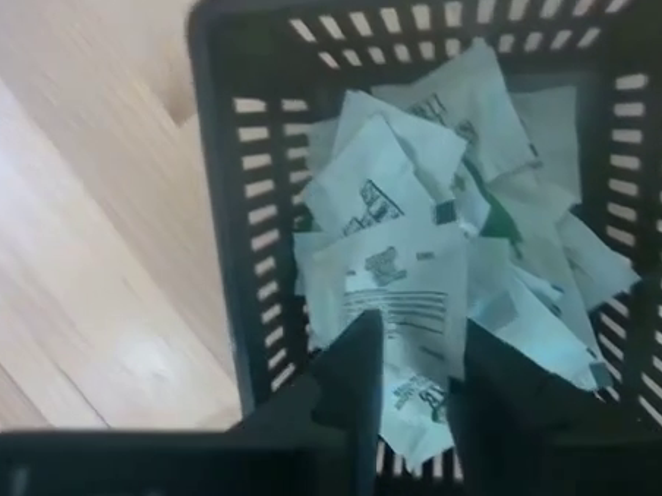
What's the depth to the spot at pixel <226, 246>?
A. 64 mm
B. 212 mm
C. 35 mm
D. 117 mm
D
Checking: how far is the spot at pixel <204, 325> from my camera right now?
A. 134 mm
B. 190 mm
B
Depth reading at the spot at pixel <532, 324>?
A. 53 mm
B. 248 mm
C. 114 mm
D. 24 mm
C
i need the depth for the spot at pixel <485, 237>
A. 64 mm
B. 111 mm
B
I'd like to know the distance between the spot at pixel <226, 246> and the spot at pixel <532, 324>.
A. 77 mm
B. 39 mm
A
